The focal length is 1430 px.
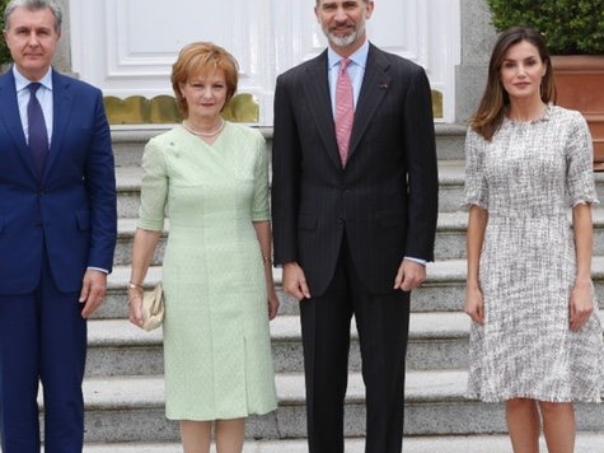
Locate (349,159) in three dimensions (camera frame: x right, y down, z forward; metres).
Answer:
(0.15, -0.22, 4.68)

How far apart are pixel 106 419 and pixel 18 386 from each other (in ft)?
2.97

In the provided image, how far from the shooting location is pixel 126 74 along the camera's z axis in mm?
8043

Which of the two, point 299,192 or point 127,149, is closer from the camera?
point 299,192

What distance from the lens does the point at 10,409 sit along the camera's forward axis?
4711 mm

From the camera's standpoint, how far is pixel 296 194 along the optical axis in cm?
478

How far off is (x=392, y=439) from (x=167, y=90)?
3728 millimetres

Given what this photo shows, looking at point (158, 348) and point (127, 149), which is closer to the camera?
point (158, 348)

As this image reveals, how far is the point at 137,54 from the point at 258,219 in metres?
3.50

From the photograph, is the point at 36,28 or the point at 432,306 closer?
the point at 36,28

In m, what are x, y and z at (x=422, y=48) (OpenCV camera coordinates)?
(0.68, -1.00, 8.05)

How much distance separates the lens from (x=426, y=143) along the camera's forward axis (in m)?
4.71

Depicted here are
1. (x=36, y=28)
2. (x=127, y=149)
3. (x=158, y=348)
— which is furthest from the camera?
(x=127, y=149)

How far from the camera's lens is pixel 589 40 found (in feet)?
22.1

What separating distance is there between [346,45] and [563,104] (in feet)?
8.31

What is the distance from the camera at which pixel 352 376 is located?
5892mm

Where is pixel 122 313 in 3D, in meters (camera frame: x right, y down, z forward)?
(-0.79, 0.38, 6.24)

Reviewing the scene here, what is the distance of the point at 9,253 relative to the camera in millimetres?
4643

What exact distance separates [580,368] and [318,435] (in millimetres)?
898

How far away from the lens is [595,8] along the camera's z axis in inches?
263

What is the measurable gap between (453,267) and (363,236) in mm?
1730

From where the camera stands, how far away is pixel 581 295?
182 inches

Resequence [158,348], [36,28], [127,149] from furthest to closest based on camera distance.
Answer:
[127,149]
[158,348]
[36,28]
